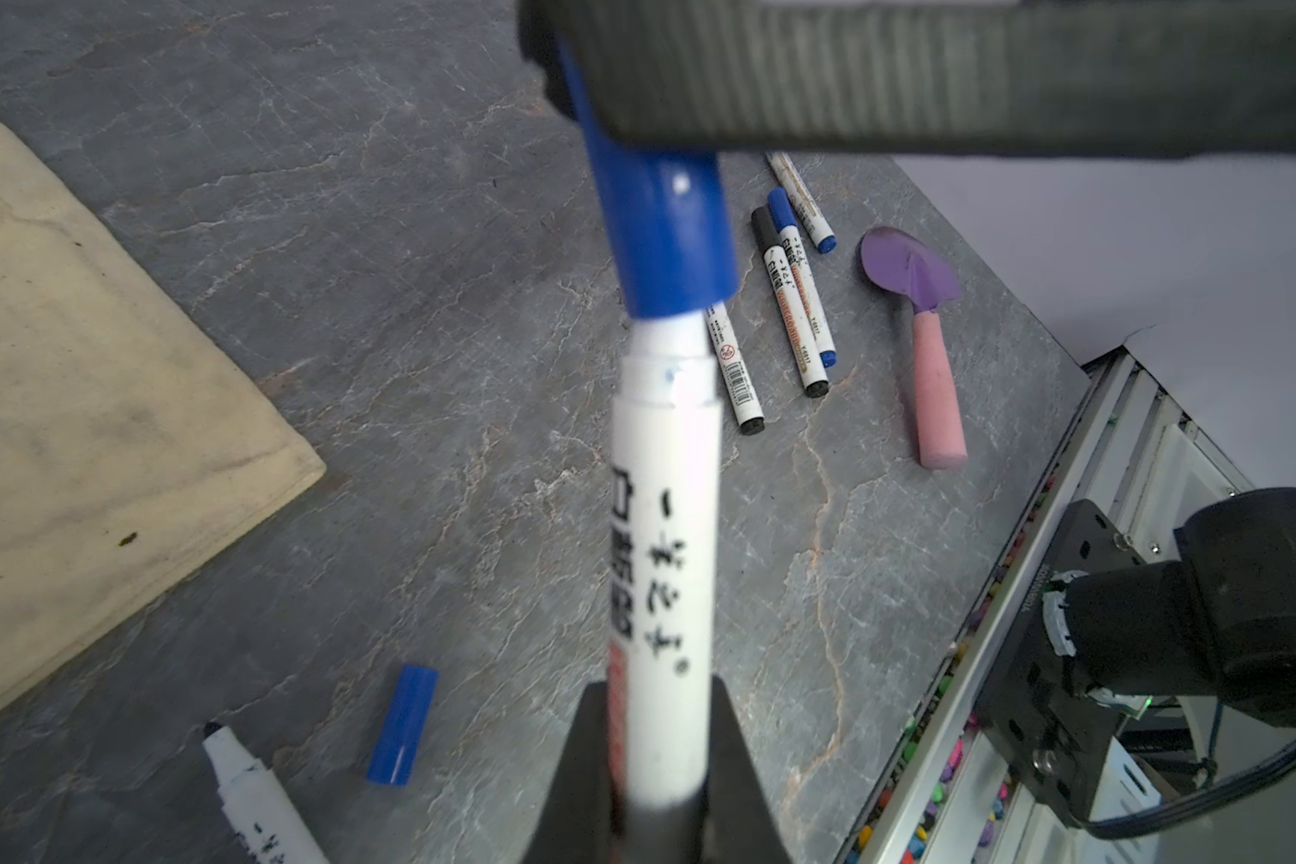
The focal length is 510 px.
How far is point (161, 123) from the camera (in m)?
0.242
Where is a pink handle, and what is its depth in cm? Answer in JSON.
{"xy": [924, 349], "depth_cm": 33.5}
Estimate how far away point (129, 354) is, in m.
0.196
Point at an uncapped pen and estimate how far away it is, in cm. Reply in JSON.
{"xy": [257, 800], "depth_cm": 15.4}
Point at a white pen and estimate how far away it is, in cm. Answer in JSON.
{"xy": [665, 528], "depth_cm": 5.5}
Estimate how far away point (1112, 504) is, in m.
0.379
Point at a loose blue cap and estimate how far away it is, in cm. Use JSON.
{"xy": [402, 722], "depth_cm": 17.4}
